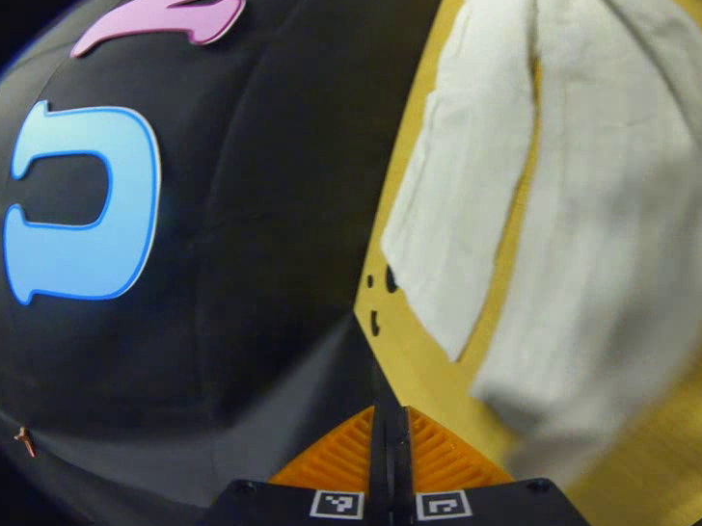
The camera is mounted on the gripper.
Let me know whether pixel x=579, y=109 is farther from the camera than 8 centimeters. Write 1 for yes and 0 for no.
1

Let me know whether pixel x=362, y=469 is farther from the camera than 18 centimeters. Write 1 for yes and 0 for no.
0

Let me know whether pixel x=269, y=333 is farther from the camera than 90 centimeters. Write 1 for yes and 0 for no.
0

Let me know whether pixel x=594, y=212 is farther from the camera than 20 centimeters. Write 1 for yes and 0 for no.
0

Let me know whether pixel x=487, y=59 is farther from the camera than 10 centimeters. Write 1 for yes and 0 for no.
1

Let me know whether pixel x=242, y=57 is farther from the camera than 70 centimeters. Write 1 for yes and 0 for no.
0

